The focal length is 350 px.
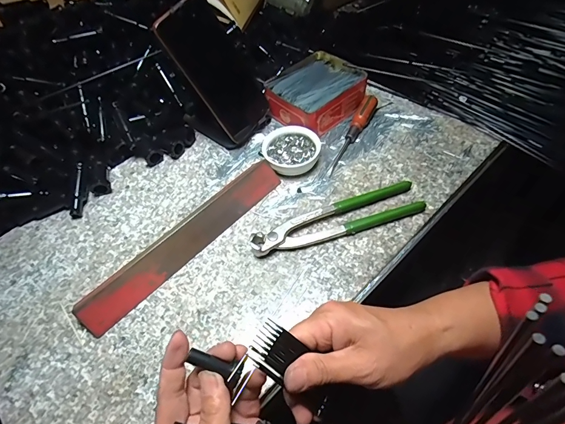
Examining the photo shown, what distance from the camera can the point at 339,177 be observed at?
448 mm

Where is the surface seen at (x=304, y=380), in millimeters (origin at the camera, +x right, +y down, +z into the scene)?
(15, 115, 241)

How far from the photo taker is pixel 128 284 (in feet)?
1.185

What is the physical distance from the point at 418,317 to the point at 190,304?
8.56 inches

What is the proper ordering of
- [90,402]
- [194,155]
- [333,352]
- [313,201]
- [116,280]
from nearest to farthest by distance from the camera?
[333,352]
[90,402]
[116,280]
[313,201]
[194,155]

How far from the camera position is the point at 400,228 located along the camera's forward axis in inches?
15.56

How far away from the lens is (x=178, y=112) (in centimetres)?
52.5

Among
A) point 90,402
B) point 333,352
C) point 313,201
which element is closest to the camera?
point 333,352

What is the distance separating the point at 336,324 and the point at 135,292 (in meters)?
0.221

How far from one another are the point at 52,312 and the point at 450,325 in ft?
1.242

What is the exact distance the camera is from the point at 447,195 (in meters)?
0.418

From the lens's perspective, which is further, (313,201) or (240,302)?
(313,201)

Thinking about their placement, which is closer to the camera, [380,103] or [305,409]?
[305,409]

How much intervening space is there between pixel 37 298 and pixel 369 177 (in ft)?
1.315

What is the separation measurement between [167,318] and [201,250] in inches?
3.23

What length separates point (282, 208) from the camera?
0.423m

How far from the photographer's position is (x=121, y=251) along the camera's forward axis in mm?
404

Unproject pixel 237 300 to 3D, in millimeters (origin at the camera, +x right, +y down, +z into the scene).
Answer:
(-46, 90, 359)

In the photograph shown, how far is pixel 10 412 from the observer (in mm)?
312

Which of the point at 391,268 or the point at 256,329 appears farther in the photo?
the point at 391,268

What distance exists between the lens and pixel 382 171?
44.9 centimetres

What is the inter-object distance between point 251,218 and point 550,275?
0.294 m

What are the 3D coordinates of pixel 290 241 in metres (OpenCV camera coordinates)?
(0.008, 0.032, 0.387)
